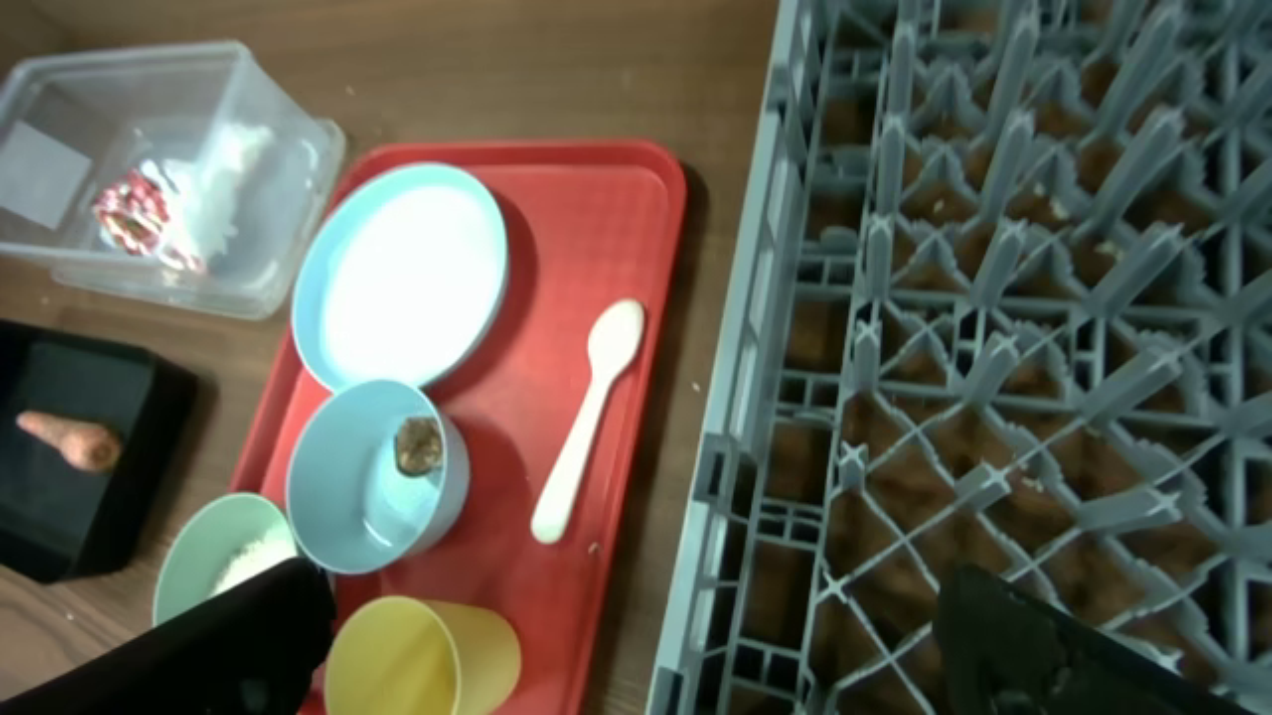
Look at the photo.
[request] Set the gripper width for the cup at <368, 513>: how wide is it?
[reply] ~12 cm
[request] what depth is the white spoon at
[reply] ~41 cm
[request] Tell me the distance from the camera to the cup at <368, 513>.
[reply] ~43 cm
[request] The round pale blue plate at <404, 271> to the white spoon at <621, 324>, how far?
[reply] ~19 cm
